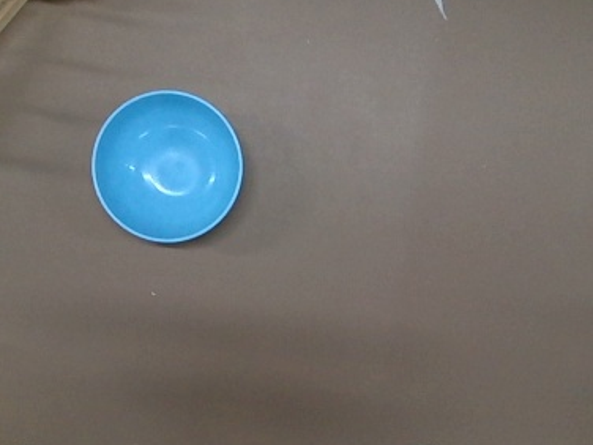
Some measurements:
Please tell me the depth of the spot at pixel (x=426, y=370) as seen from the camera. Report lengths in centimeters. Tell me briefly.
The camera sees the spot at pixel (x=426, y=370) at a depth of 60.2 cm.
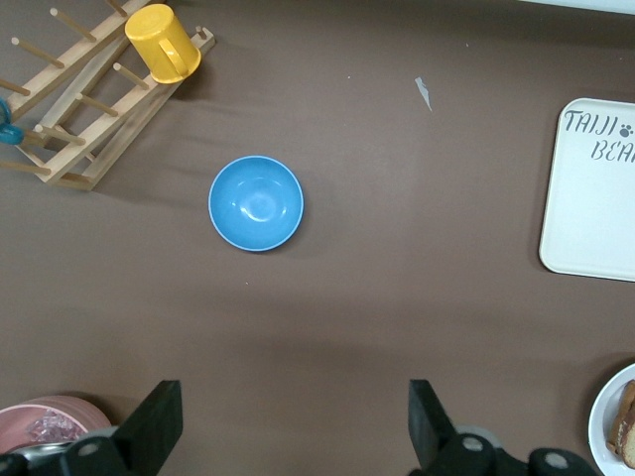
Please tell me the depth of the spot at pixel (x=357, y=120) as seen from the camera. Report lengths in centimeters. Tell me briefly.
The camera sees the spot at pixel (x=357, y=120) at a depth of 58.1 cm.
